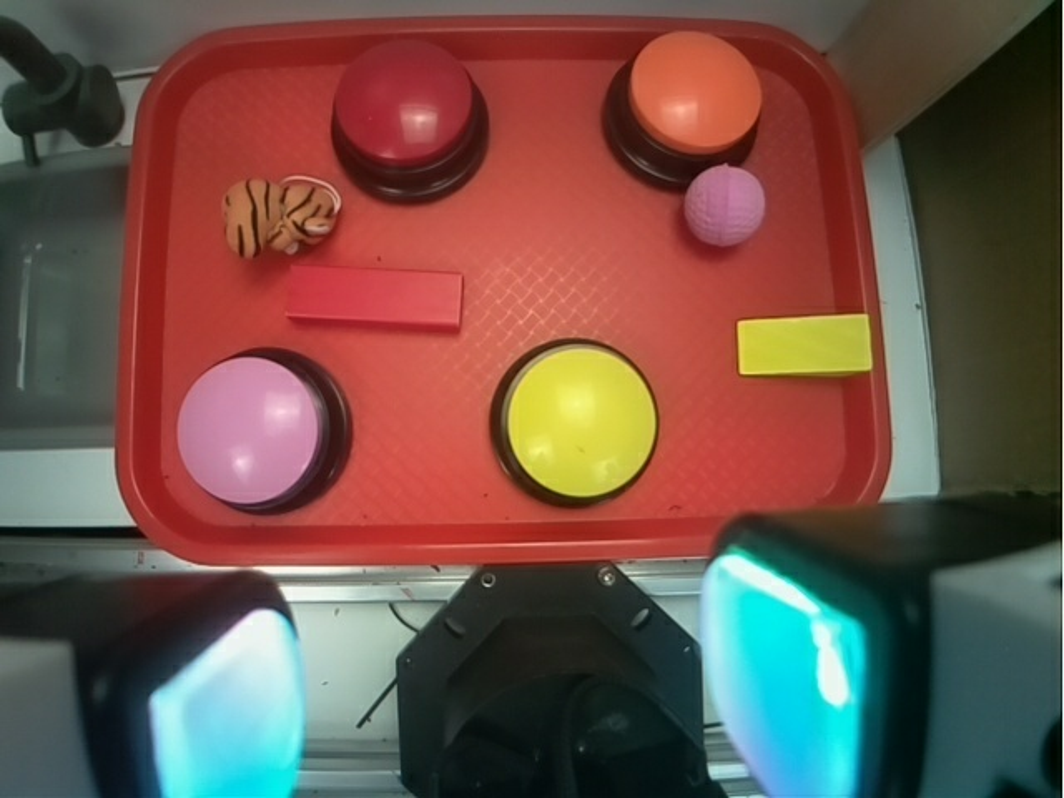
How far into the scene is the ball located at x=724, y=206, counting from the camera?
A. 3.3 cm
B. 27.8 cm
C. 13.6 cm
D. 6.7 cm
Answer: B
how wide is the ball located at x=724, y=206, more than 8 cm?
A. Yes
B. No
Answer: B
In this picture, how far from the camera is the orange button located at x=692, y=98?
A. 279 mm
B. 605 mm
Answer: A
